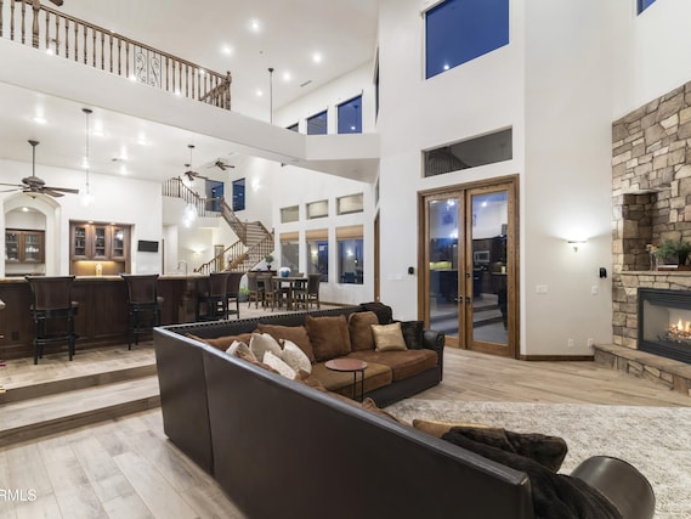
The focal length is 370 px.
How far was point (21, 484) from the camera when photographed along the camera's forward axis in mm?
2428

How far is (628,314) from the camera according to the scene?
532 centimetres

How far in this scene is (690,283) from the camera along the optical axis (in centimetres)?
452

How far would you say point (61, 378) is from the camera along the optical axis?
3919 millimetres

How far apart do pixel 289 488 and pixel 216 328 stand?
6.64 feet

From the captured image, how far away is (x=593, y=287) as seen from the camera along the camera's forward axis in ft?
18.3

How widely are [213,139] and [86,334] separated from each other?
366 centimetres

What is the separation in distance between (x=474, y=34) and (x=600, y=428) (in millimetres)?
5963

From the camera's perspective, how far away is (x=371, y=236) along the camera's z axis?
34.1ft

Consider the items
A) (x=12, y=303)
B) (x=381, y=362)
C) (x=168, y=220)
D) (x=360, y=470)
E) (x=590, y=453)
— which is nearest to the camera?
(x=360, y=470)

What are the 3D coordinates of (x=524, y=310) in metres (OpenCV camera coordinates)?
(2.62, 0.75, 5.54)

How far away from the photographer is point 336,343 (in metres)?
4.16

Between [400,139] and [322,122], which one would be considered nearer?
[400,139]

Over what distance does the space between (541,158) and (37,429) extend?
663 centimetres

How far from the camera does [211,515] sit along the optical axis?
7.07 ft

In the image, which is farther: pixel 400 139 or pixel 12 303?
pixel 400 139

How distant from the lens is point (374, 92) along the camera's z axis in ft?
32.6

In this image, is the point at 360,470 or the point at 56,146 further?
the point at 56,146

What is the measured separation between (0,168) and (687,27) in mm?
11871

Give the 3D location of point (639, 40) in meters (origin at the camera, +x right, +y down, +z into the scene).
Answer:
(4.02, -3.00, 5.20)

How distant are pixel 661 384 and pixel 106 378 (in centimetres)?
638

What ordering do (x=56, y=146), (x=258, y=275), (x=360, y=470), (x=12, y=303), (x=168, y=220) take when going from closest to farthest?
(x=360, y=470), (x=12, y=303), (x=56, y=146), (x=258, y=275), (x=168, y=220)

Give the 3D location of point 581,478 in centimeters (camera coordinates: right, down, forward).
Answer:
(91, 84, 146)
